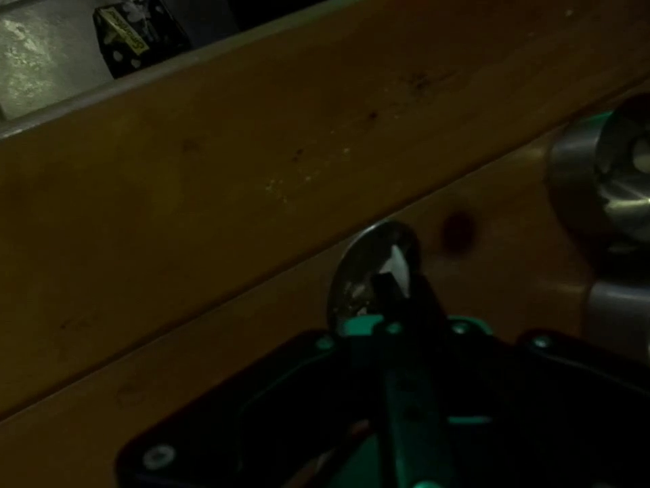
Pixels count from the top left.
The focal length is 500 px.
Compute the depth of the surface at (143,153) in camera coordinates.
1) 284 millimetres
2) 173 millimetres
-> 2
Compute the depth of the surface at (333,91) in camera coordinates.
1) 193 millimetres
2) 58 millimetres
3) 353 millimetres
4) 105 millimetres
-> 1
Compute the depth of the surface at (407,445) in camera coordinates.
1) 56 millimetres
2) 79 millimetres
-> 2
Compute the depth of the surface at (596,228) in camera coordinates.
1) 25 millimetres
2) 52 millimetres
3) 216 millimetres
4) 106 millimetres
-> 3
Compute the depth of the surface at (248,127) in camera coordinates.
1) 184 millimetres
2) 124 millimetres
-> 1
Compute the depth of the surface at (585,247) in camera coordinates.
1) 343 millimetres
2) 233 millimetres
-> 2
